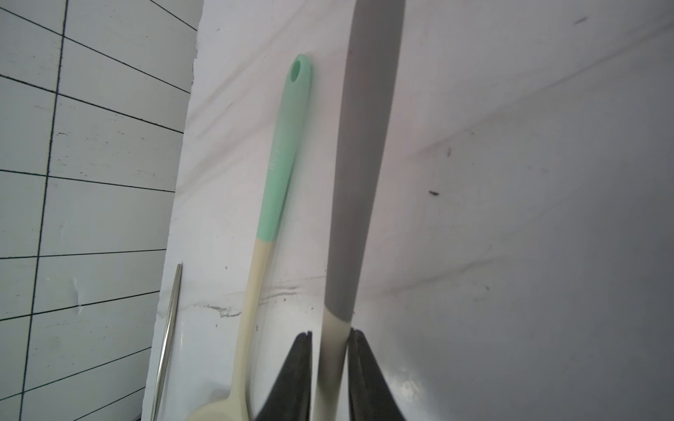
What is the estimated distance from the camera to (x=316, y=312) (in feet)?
0.446

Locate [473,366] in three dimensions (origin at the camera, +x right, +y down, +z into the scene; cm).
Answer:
(5.5, 5.5, 8.8)

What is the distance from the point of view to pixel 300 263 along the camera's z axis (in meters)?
0.146

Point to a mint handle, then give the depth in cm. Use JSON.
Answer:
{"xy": [288, 153], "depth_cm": 15.5}

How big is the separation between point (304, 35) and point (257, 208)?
0.117m

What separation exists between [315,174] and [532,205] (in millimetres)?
102

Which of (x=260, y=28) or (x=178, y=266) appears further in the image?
(x=178, y=266)

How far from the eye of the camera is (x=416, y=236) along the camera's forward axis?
104mm

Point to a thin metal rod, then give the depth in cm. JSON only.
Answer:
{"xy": [170, 328], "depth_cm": 24.8}

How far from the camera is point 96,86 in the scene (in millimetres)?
272

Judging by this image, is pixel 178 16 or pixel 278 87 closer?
pixel 278 87

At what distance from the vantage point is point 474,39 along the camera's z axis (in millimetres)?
96

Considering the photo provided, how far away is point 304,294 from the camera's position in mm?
142

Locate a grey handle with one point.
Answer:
(364, 145)

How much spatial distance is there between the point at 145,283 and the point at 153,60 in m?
0.286

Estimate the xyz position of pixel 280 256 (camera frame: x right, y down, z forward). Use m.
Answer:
(-0.031, 0.029, 0.158)

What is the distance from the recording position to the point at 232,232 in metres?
0.196

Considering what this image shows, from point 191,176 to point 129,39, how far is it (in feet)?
0.619

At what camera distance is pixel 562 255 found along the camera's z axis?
7.6 centimetres

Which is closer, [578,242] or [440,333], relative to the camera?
[578,242]
